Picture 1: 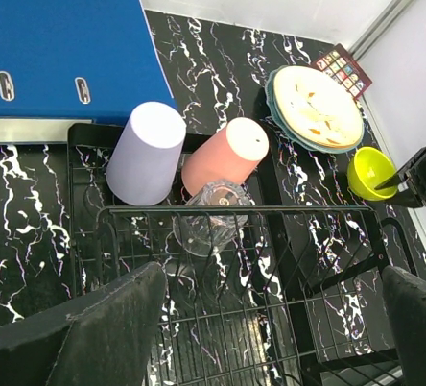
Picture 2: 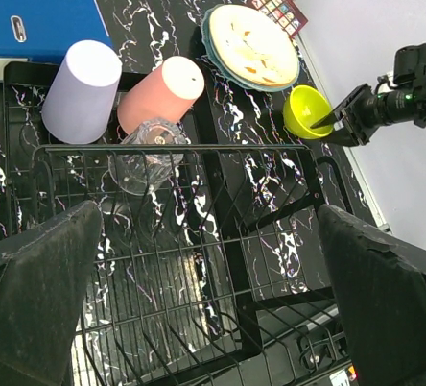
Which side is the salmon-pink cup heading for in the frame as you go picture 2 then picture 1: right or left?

Right

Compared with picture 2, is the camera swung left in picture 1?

Yes

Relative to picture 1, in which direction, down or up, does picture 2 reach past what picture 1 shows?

Down

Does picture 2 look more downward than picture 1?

Yes

